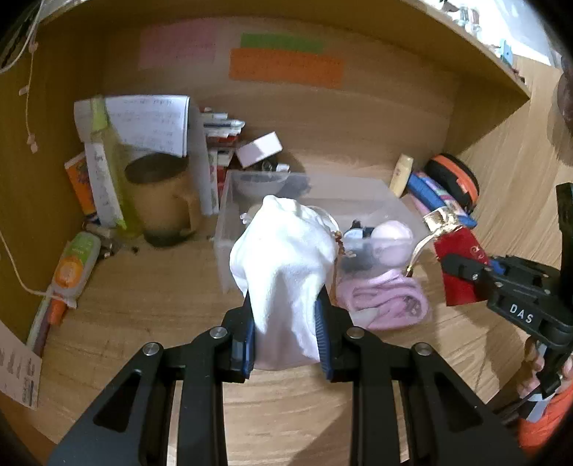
Query: nearer the camera? the red pouch at (459, 291) or the pink cloth pouch at (387, 300)
Result: The red pouch
Query: Can you estimate how far the pink cloth pouch at (387, 300) is from the spot at pixel (121, 188)?
Result: 14.5 inches
Query: Which would the camera see as farther away: the white drawstring pouch at (286, 260) or the brown canister at (162, 197)?
Result: The brown canister
Query: Say the depth of the spot at pixel (217, 48).
Result: 11.0 inches
Query: What's the camera depth reading for the pink round case at (393, 239)?
Result: 9.1 inches
Query: Next: the spot at pixel (328, 421) or the spot at pixel (455, 106), which is closer to the camera?
Result: The spot at pixel (328, 421)
